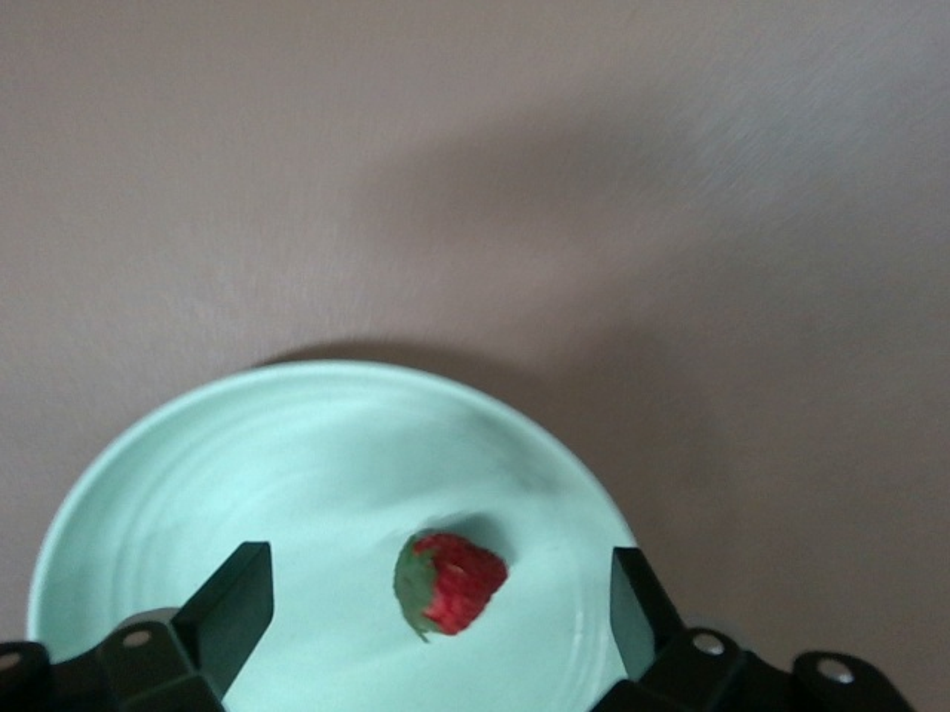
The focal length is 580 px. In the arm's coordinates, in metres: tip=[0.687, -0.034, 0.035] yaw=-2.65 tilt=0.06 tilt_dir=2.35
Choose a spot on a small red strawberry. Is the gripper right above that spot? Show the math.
Small red strawberry: at (447, 582)
Spot straight below the gripper: (446, 548)
Gap right in the picture ~ 0.000 m
Gap up in the picture ~ -0.008 m
Picture right, in the arm's axes = (cos(yaw), sin(yaw)) = (cos(-2.65), sin(-2.65)) = (-0.882, -0.472)
Picture up, in the arm's axes = (-sin(yaw), cos(yaw)) = (0.472, -0.882)
Move = gap right * picture right + gap up * picture up = 0.000 * (-0.882, -0.472) + (-0.008) * (0.472, -0.882) = (-0.004, 0.007) m
New position = tip + move = (0.687, -0.034) + (-0.004, 0.007) = (0.683, -0.027) m
Distance to move = sqrt((-0.004)**2 + 0.007**2) = 0.008 m
Lined up (within 0.02 m)? 0.008 < 0.02, so yes
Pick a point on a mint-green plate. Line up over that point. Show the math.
Mint-green plate: at (324, 460)
Spot straight below the gripper: (446, 548)
Gap right in the picture ~ -0.040 m
Gap up in the picture ~ 0.026 m
Picture right, in the arm's axes = (cos(yaw), sin(yaw)) = (cos(-2.65), sin(-2.65)) = (-0.882, -0.472)
Picture up, in the arm's axes = (-sin(yaw), cos(yaw)) = (0.472, -0.882)
Move = gap right * picture right + gap up * picture up = -0.040 * (-0.882, -0.472) + 0.026 * (0.472, -0.882) = (0.048, -0.004) m
New position = tip + move = (0.687, -0.034) + (0.048, -0.004) = (0.735, -0.038) m
Distance to move = sqrt(0.048**2 + (-0.004)**2) = 0.048 m
Already lined up (within 0.02 m)? 0.048 >= 0.02, so no
